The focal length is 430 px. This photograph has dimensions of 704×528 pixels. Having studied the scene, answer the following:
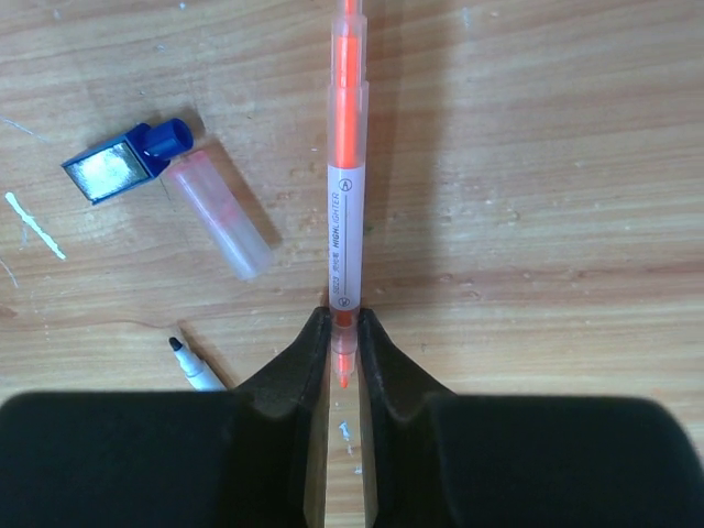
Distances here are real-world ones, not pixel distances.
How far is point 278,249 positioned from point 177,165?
0.127ft

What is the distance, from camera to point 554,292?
0.465 ft

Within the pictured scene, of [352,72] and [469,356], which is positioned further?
[469,356]

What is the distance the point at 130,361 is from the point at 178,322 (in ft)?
0.110

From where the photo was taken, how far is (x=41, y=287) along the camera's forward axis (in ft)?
0.500

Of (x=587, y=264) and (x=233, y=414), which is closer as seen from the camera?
(x=233, y=414)

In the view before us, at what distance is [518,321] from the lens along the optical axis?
15.0 centimetres

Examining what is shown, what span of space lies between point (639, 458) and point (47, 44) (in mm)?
141

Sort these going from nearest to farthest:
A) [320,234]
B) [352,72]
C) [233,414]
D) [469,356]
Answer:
[233,414] < [352,72] < [320,234] < [469,356]

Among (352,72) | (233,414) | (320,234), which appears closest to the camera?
(233,414)

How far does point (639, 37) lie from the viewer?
0.325 ft

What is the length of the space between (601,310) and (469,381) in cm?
5.4

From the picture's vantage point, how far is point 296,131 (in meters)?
0.116

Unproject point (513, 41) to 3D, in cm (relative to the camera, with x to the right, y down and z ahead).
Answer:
(3.9, -5.2, 10.1)

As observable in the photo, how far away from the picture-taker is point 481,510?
0.029 metres

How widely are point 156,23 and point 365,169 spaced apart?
62 mm

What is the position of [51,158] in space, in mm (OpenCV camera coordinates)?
(-87, -30, 124)

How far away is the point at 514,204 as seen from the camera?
0.125m

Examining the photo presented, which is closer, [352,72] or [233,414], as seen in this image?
[233,414]

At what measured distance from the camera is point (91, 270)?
0.147 metres

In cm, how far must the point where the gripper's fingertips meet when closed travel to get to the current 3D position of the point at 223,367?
5.4

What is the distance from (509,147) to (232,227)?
8.1 cm

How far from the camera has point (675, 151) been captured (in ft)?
0.373

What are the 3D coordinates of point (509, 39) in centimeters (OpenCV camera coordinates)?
(3.8, -5.3, 10.1)

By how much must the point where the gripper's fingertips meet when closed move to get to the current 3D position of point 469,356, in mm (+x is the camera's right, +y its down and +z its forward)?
(52, 16, 12)

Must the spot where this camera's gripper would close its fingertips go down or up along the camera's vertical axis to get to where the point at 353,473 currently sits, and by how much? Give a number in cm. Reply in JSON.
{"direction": "down", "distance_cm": 8.5}

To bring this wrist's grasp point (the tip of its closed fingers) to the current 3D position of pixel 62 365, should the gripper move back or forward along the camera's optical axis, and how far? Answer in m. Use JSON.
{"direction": "forward", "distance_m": 0.027}
